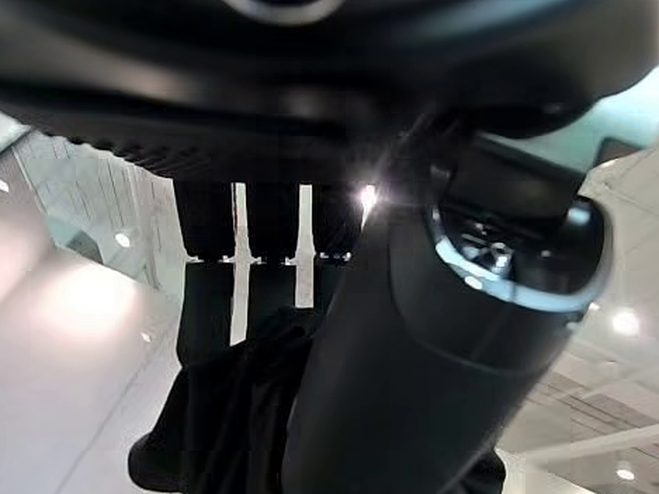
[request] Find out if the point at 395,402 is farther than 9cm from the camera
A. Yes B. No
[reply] B
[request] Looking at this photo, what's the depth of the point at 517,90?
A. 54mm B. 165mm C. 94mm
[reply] A
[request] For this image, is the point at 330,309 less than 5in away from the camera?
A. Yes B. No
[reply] A
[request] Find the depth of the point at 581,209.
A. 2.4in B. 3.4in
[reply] A
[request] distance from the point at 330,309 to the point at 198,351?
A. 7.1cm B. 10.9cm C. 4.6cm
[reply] A
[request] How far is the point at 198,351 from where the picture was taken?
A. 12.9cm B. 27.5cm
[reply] A
